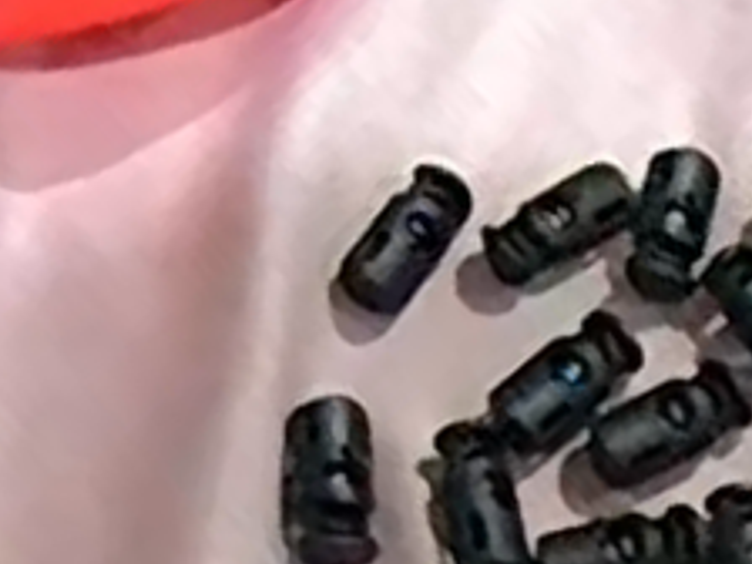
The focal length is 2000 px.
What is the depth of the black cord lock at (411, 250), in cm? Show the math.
Endpoints: (456, 174), (353, 307)
Physical span ≈ 3.0 cm
Apparent span = √((456 - 353)² + (307 - 174)²) = 168 px
Distance = focal length · physical span / apparent span = 2000 · 3.0 / 168 = 35.7 cm
